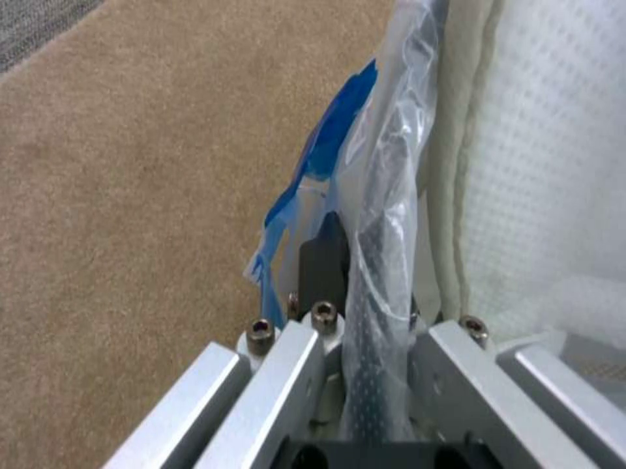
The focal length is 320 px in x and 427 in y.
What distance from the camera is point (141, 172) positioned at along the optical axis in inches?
15.44

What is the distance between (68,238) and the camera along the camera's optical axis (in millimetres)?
343

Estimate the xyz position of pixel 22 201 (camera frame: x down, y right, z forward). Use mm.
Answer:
(-28, -307, 334)

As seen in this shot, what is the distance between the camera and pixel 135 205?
1.245 feet

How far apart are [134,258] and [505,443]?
1.267ft

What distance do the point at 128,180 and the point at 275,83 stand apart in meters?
0.244

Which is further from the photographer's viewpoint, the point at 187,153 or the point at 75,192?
the point at 187,153

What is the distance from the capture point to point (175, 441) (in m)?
0.063

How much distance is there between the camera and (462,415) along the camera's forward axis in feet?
0.253

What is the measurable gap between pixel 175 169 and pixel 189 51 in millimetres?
148

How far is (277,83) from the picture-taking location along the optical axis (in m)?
0.506

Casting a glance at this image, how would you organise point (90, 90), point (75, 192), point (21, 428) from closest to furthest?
point (21, 428)
point (75, 192)
point (90, 90)

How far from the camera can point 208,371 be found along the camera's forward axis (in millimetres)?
78

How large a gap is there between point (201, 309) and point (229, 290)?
0.120 ft

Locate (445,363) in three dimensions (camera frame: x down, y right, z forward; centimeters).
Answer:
(2.5, 3.5, 8.2)

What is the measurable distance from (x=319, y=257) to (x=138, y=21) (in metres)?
0.472

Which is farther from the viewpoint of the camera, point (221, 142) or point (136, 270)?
point (221, 142)

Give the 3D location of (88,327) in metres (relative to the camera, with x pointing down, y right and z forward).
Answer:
(0.072, -0.233, 0.329)

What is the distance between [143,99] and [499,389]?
0.466 metres

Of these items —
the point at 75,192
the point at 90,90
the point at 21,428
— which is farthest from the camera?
the point at 90,90

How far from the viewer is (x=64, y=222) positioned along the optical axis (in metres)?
0.345

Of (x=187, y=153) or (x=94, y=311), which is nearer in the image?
(x=94, y=311)

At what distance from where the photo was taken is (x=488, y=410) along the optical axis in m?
0.069
